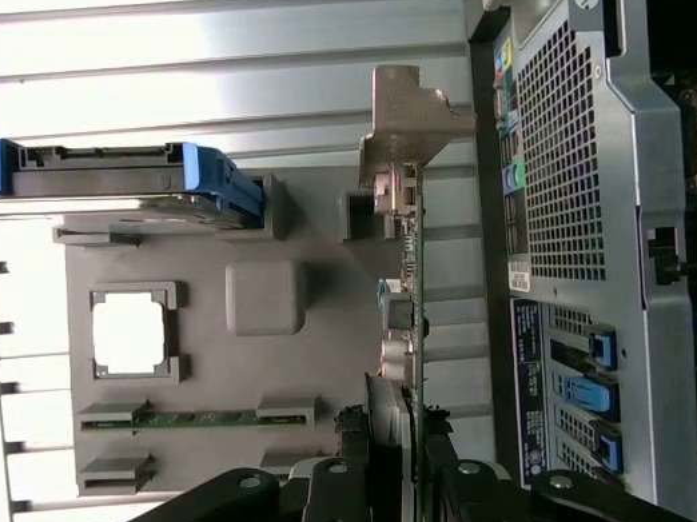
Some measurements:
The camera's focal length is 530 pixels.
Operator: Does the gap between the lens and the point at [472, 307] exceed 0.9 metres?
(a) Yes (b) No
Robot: (b)
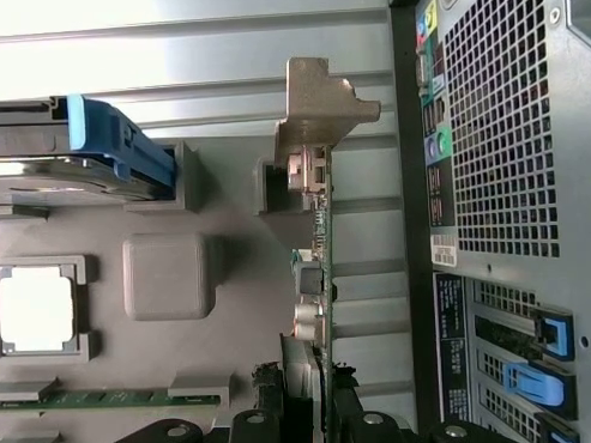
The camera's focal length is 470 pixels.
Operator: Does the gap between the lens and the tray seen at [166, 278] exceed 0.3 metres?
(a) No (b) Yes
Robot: (a)
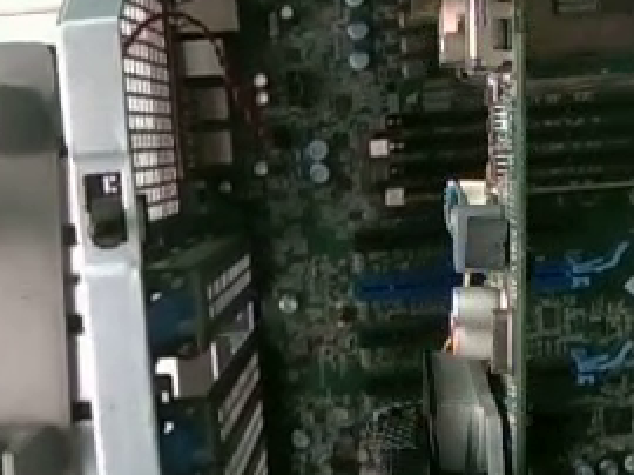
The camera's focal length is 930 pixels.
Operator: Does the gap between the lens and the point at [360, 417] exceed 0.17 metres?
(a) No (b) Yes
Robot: (b)
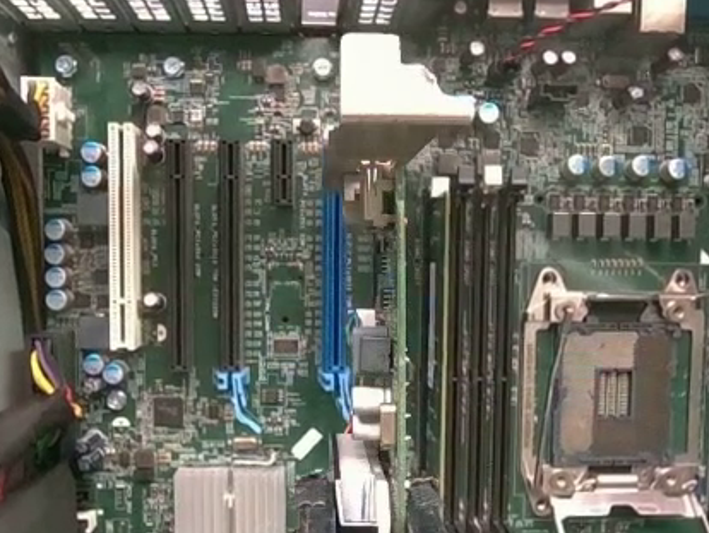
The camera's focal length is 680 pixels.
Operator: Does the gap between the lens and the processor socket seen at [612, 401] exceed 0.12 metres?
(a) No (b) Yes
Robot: (b)
